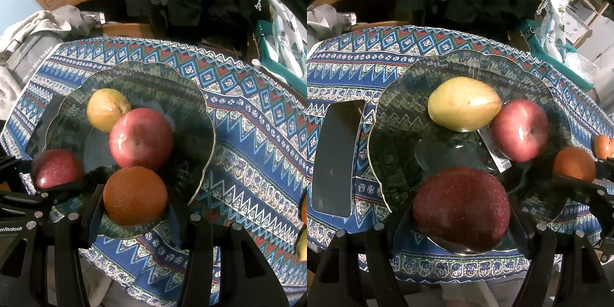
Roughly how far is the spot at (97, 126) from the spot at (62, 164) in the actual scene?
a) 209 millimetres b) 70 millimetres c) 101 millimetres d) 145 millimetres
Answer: b
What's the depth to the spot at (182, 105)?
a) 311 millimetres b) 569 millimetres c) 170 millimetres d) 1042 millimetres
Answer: c
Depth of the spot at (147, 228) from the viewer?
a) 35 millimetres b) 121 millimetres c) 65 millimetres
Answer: b
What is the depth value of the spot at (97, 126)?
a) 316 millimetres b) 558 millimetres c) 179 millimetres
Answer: c
